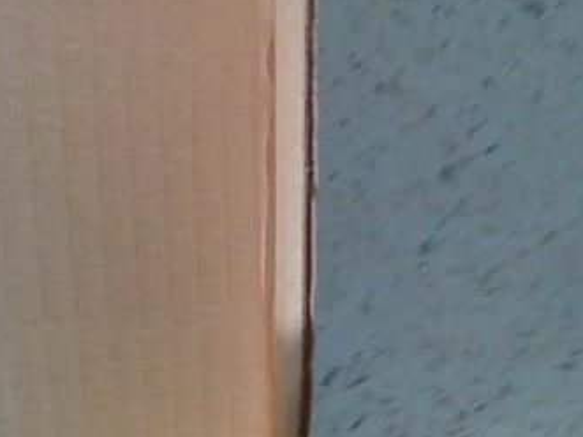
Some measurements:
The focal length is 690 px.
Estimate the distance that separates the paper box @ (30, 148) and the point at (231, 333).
5 centimeters.
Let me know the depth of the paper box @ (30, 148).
11 centimeters.
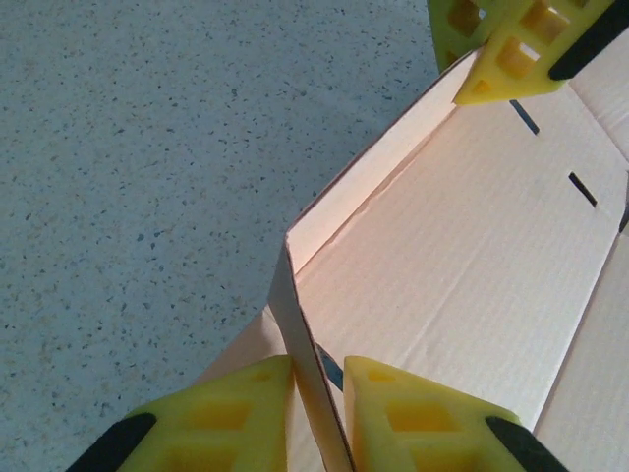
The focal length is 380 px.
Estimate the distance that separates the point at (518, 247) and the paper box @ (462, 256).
3 centimeters.
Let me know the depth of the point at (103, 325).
18 centimeters.
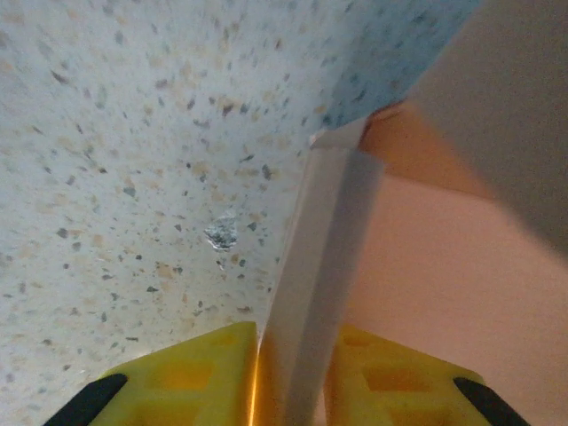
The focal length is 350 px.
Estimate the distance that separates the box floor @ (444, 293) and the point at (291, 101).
7 centimeters.
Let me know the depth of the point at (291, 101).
9 centimeters.
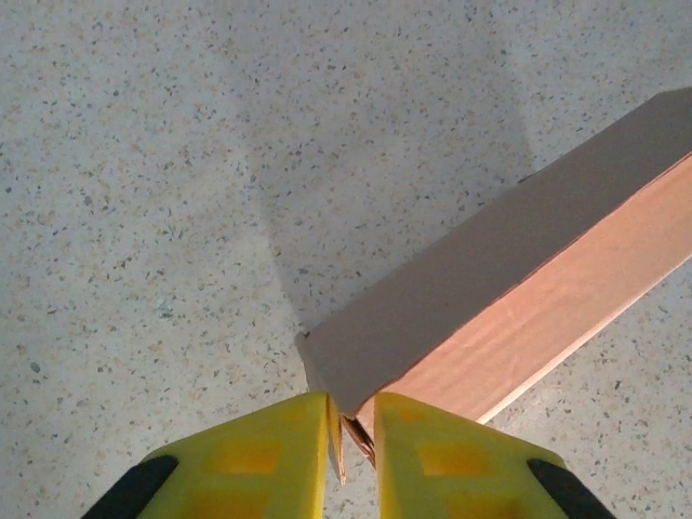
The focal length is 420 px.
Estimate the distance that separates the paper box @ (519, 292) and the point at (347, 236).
12 centimeters.
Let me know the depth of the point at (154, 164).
23 centimeters.
